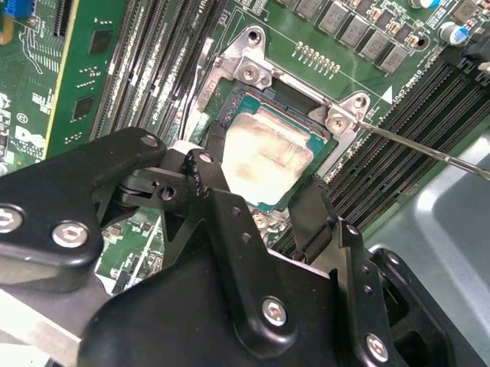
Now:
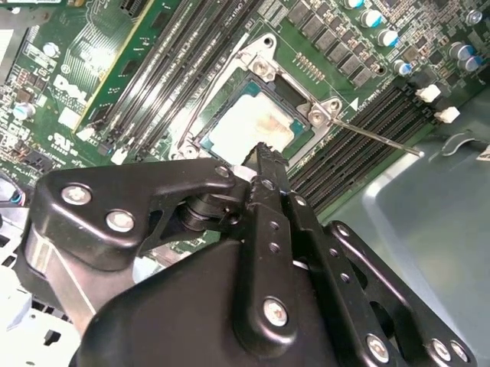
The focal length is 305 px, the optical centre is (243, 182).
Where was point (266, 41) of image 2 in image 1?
[252, 36]
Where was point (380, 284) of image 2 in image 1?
on the gripper
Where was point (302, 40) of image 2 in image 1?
[300, 24]
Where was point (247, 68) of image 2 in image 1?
[233, 77]
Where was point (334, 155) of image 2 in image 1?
[369, 164]
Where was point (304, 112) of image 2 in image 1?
[319, 119]
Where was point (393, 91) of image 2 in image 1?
[442, 69]
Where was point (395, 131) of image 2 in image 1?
[450, 123]
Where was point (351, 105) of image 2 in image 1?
[382, 97]
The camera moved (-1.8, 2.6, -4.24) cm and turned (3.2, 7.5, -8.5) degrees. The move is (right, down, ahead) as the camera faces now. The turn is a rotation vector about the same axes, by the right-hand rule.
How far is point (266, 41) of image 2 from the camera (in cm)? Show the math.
Match in image 1: (252, 36)
Lens distortion: small
With the camera's turn undone = (252, 36) rotated by (-3.2, -7.5, 8.5) degrees = (232, 56)
Shift in x = 232 - 266 = -34 px
Pixels from centre = 232 - 243 = -11 px
Depth = (focal length * move right - pixels from centre * move ahead) / shift = (305 * (-1.8) - (-11) * (-4.24)) / (-34) = (-549 - 46.64) / (-34) = -595.64 / (-34) = 17.5 cm
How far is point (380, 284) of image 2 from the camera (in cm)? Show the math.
Match in image 1: it moves with the camera, so can't triangulate
Depth by eye ~ 10.2 cm
